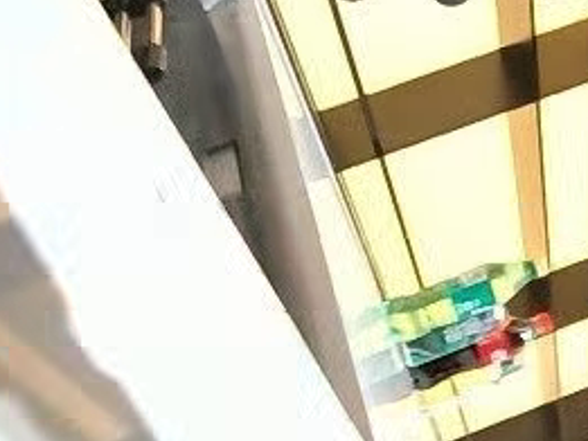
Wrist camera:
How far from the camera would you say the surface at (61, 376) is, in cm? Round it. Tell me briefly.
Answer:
From where the picture was taken, the surface at (61, 376) is about 13 cm away.
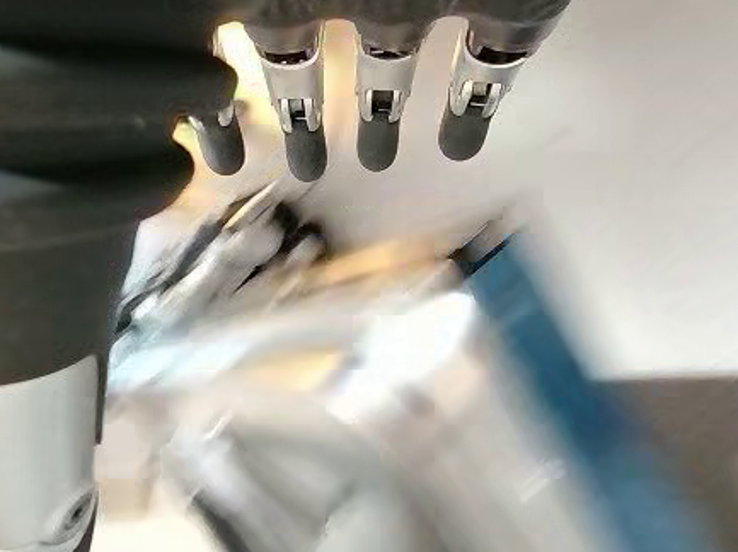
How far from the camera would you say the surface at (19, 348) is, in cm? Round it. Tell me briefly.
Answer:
From where the picture was taken, the surface at (19, 348) is about 7 cm away.
